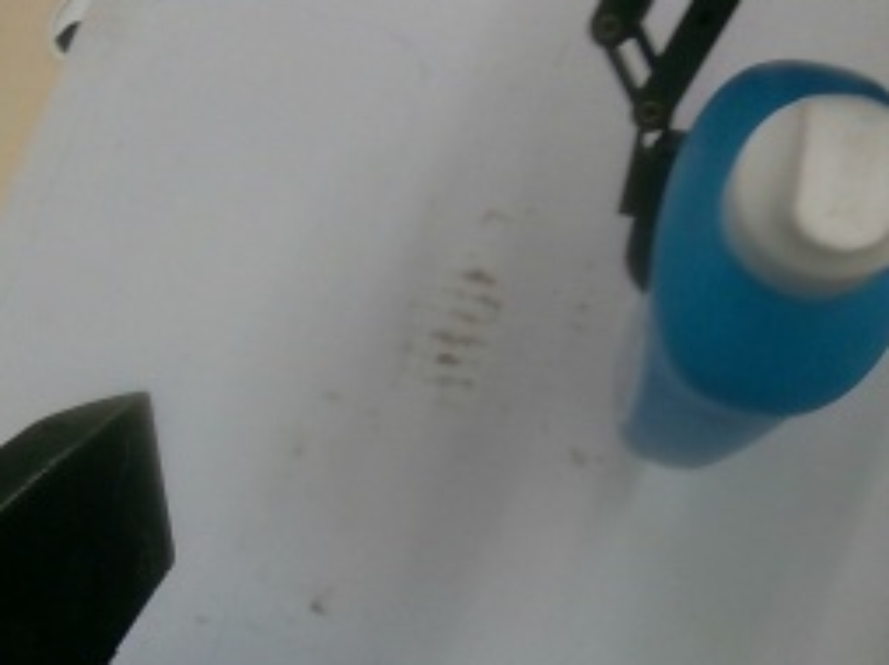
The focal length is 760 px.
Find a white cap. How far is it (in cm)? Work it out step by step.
Location: (834, 180)
Endpoints: (782, 109), (874, 270)
Size in the image = sqrt((874 - 782)^2 + (270 - 109)^2) = 185 px
Real size ≈ 3.2 cm
Distance = focal length * real size / size in the image = 760 * 3.2 / 185 = 13.1 cm
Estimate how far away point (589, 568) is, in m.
0.355
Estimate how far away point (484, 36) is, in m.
0.405
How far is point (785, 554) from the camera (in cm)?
35.0
